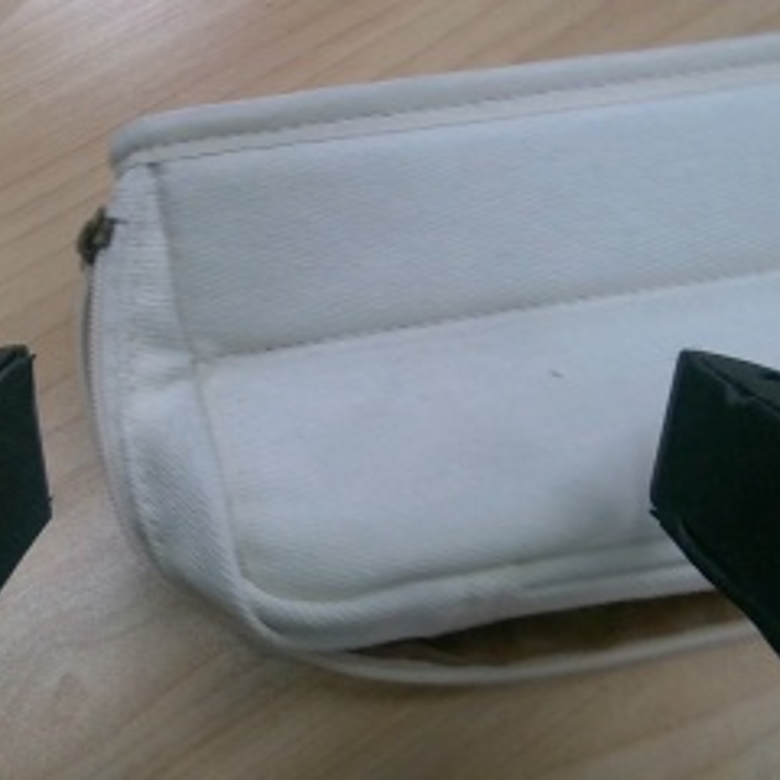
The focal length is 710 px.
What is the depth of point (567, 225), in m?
0.147
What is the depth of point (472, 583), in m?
0.123
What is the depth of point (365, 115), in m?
0.143
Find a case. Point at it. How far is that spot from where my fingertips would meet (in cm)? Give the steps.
Where the fingertips would meet: at (369, 403), depth ~ 11.2 cm
Case: at (563, 362), depth ~ 13.2 cm
Forward = object depth - fingertip depth = 13.2 - 11.2 = 2.0 cm
Right of the fingertips ~ 3.8 cm
Down from the fingertips ~ -0.7 cm
Straight-line distance = sqrt(forward**2 + right**2 + down**2) = sqrt(2.0**2 + 3.8**2 + (-0.7)**2) = 4.4 cm
